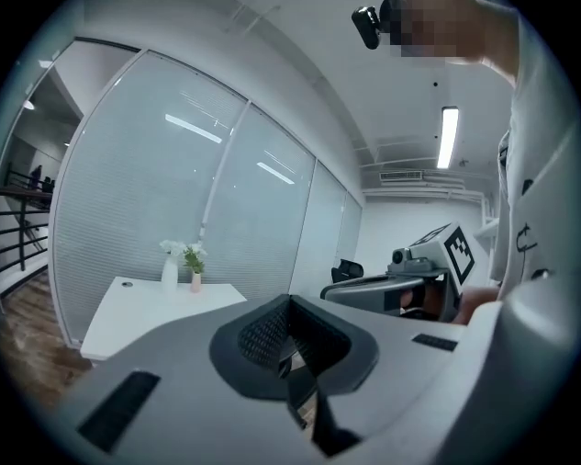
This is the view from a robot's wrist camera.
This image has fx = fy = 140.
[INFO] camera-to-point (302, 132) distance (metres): 1.40
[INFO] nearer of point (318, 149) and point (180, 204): point (180, 204)
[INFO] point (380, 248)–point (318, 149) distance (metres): 2.46
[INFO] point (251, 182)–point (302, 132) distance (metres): 0.91
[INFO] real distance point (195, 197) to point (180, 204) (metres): 0.11
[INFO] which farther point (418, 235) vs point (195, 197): point (418, 235)
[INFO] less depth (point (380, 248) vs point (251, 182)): point (251, 182)
